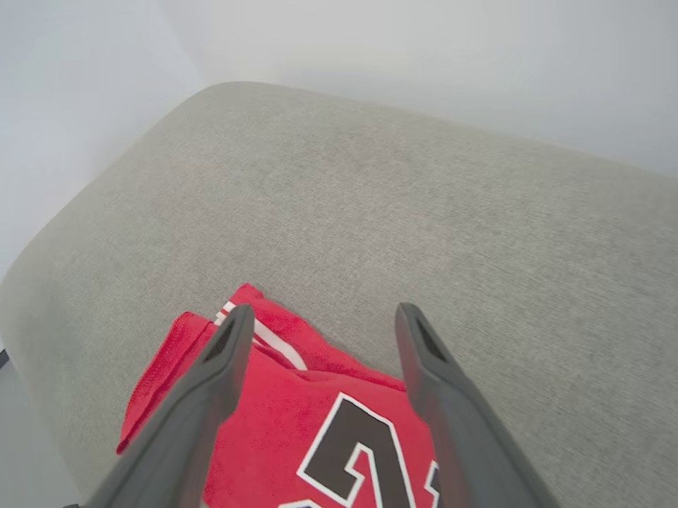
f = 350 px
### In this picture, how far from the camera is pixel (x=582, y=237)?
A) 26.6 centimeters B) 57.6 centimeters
A) 26.6 centimeters

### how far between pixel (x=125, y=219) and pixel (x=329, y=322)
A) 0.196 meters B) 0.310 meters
B) 0.310 meters

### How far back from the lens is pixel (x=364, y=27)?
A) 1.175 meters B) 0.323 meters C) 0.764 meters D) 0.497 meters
D) 0.497 meters

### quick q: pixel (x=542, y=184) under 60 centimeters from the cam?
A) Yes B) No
A) Yes

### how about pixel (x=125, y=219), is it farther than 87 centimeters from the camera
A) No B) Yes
A) No

